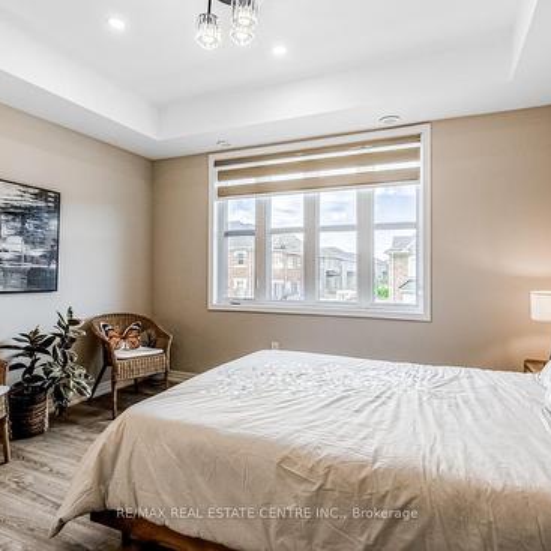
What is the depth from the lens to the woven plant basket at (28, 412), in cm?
291.8
